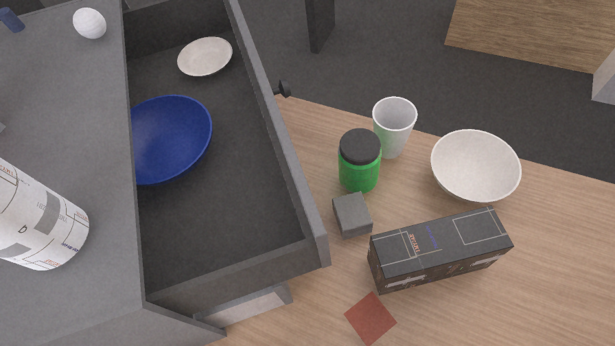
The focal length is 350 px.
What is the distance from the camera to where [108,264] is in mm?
324

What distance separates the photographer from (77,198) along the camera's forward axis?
365mm

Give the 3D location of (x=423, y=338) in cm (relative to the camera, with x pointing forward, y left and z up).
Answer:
(48.5, -16.0, -23.0)

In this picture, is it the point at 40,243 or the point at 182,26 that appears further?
the point at 182,26

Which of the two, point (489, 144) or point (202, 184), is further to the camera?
point (489, 144)

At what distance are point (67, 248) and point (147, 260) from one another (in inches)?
5.37

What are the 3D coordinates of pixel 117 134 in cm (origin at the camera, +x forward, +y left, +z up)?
(40.4, 22.0, 4.5)

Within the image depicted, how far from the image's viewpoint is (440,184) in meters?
0.551

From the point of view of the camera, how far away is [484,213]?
462 millimetres

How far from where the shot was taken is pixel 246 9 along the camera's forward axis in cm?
235.1

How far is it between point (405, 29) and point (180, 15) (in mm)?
1791

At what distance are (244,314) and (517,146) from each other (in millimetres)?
1584

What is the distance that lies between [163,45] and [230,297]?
0.481 metres

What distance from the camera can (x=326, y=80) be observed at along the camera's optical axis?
1948 mm

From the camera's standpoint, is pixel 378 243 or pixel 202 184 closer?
pixel 378 243

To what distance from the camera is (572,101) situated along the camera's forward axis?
1715 mm

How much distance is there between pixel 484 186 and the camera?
585 millimetres
